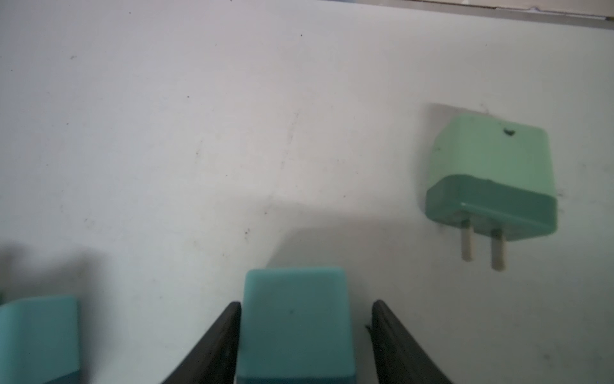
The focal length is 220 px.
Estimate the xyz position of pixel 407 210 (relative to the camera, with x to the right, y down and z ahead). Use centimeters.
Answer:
(5.2, 1.1, 11.2)

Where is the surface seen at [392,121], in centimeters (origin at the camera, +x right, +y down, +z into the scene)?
(5.2, -3.8, 12.9)

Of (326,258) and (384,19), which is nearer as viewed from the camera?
(326,258)

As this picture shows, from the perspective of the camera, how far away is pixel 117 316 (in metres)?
0.104

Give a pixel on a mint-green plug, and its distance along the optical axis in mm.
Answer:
[491, 173], 88 mm

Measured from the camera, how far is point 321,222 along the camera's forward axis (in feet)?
0.371

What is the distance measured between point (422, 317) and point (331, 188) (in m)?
0.070

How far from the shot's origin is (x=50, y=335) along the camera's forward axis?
0.088m

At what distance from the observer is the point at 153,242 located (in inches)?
4.53

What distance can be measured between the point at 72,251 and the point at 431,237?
0.620ft

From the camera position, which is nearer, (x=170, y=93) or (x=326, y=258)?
(x=326, y=258)

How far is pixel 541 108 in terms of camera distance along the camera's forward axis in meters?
0.125

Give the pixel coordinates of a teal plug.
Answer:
(294, 319)

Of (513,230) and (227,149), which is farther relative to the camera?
(227,149)

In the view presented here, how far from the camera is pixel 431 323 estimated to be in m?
0.096

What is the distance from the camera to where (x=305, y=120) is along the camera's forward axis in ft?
0.436

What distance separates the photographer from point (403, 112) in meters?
0.130

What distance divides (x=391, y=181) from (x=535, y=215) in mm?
56

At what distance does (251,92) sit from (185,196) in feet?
0.244
